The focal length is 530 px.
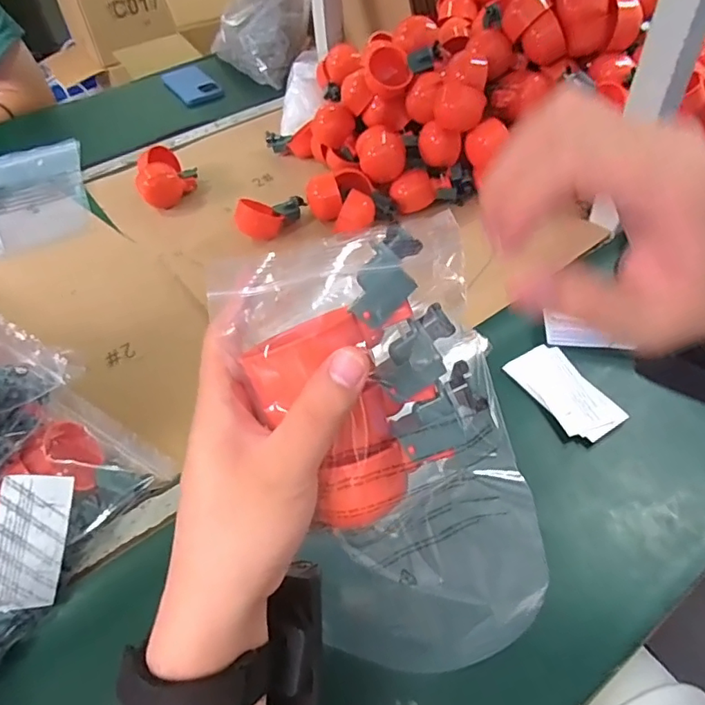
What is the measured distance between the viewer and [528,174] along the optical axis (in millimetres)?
187

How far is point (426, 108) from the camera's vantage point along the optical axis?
717 millimetres

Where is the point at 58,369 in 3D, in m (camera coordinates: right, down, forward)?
(-0.229, 0.013, 0.415)

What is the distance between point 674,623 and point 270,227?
1.120 metres

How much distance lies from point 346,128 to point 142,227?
33.2 centimetres

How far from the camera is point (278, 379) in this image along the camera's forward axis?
244 mm

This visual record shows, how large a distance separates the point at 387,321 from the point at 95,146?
3.187 feet

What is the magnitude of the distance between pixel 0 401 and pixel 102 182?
1.842 ft

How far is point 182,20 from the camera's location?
1544 millimetres

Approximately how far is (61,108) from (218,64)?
1.099 feet

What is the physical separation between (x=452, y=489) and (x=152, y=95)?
1088mm

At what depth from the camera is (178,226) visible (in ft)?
2.539

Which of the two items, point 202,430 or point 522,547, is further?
point 522,547

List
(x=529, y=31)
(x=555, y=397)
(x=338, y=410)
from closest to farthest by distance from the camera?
(x=338, y=410), (x=555, y=397), (x=529, y=31)

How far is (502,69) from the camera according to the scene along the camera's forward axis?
708 millimetres

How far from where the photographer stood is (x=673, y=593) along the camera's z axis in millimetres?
421

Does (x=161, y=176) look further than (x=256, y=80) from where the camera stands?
No

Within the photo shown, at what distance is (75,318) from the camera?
658mm

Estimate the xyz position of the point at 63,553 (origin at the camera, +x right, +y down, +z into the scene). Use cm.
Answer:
(-23.1, 16.1, 42.7)

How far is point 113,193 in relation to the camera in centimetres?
83.5

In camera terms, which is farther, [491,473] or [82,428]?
[82,428]

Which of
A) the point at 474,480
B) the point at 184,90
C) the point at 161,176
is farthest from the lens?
the point at 184,90

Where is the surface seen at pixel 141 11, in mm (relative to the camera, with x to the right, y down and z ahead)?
(-842, -1360, 2129)
